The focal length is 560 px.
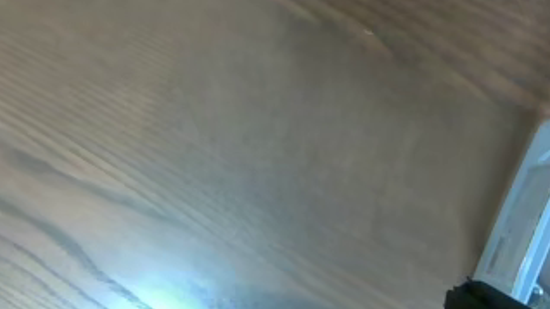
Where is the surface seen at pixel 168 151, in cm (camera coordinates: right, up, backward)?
(-8.2, 0.3, -42.5)

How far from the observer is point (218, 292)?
42.0cm

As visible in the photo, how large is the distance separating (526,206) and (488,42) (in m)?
0.131

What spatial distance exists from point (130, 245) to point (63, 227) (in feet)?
0.181

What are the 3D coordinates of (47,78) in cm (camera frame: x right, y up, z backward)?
(-18.2, 6.0, -42.5)

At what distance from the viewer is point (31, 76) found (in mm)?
424

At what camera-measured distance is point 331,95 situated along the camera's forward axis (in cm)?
43.1

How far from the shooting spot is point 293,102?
43.0 centimetres

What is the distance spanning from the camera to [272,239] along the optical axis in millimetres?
423

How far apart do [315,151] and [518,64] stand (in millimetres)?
159

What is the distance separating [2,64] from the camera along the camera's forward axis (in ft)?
1.392

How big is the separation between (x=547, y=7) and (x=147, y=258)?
34.8 cm

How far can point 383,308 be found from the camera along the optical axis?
423 millimetres

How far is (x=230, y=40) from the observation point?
1.414ft

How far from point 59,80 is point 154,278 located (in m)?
0.172

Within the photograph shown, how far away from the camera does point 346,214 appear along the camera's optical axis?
16.77 inches

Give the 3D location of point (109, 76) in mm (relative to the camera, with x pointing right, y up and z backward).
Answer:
(-130, 61, -426)
